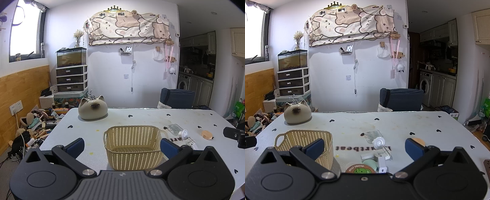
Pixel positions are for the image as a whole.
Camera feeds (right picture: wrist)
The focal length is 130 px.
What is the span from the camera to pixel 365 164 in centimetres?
35.7

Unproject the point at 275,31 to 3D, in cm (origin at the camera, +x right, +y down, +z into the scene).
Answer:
(-121.2, -93.2, 113.7)

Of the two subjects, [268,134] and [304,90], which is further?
[304,90]

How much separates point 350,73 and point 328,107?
18.83 inches

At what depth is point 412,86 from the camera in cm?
344.4

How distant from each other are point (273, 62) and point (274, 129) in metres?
1.207

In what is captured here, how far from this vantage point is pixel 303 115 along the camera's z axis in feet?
2.135

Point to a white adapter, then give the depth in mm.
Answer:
(383, 167), 340 mm

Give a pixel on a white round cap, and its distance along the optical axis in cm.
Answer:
(378, 143), 46.8 cm

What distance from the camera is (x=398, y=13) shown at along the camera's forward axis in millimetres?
1151

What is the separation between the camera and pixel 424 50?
3.117m

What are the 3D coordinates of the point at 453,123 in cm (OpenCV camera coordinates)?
(53.6, 13.7, 63.1)

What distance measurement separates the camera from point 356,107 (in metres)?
1.488

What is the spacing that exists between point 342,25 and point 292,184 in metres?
1.435

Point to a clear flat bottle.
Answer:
(373,135)

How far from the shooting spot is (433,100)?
256.2 cm

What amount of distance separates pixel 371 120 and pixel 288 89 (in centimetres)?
102.5

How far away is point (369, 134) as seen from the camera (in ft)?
1.808

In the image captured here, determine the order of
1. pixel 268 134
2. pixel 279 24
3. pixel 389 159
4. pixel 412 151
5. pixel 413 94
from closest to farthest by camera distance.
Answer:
pixel 412 151 → pixel 389 159 → pixel 268 134 → pixel 413 94 → pixel 279 24

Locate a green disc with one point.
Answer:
[370, 164]

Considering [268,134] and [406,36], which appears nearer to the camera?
[268,134]
